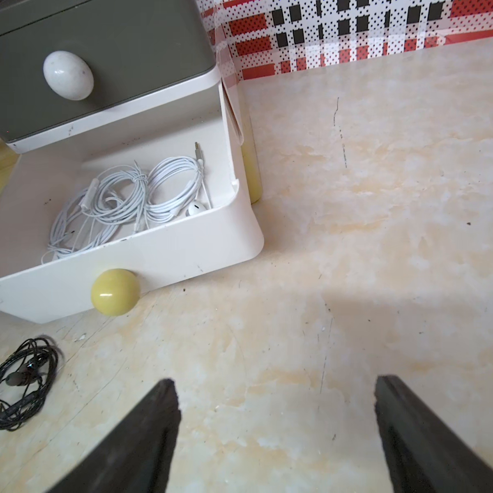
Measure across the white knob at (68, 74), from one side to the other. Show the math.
Real span ≈ 2.9 cm
Edge pixels: (53, 90), (83, 60)
Span in pixels = √((83 − 53)² + (90 − 60)²) = 42 px
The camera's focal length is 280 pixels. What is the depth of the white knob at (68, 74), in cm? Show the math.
Depth = focal length × real span ÷ span in pixels = 280 × 2.9 ÷ 42 = 19.3 cm
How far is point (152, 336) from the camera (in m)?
0.275
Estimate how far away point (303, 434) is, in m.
0.203
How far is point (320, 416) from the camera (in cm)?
20.6
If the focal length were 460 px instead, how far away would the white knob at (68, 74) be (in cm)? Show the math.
Depth = focal length × real span ÷ span in pixels = 460 × 2.9 ÷ 42 = 31.8 cm
